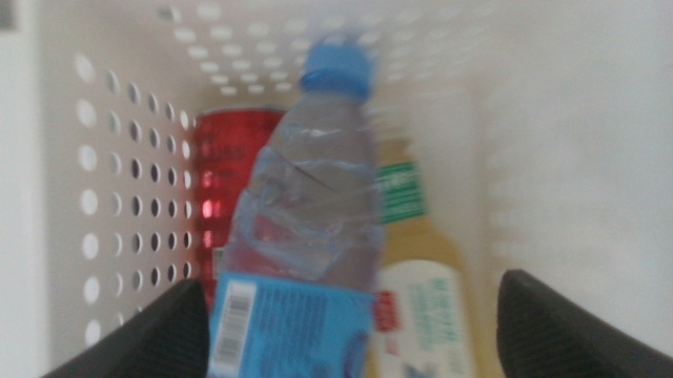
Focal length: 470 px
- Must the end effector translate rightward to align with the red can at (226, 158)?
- No
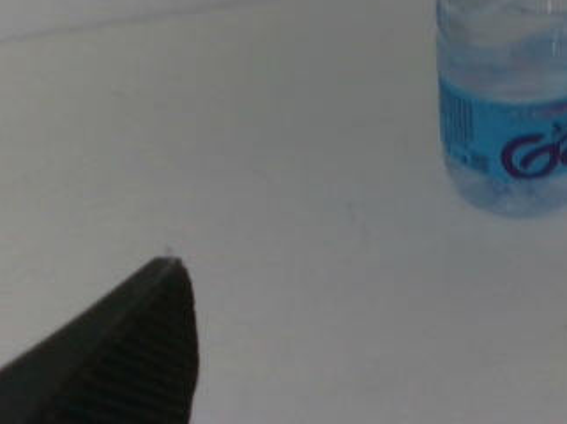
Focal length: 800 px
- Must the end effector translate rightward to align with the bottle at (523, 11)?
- Yes
